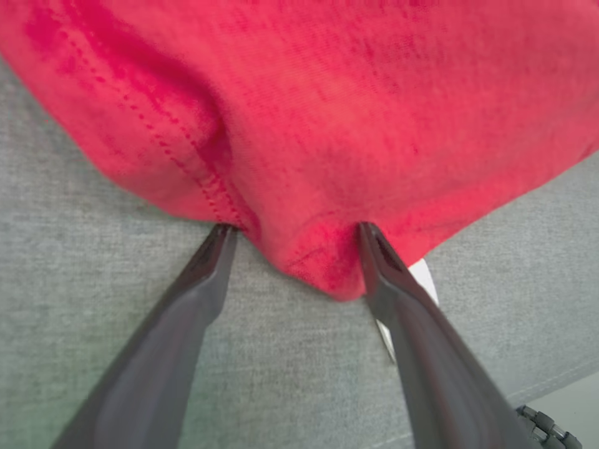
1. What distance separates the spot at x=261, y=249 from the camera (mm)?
96 mm
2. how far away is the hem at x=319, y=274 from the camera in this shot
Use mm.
101 mm
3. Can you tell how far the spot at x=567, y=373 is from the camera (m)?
0.163 m
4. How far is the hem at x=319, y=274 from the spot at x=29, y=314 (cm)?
7.9 cm
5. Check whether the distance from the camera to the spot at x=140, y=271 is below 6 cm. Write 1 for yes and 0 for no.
0
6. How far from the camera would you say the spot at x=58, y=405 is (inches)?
2.8 in
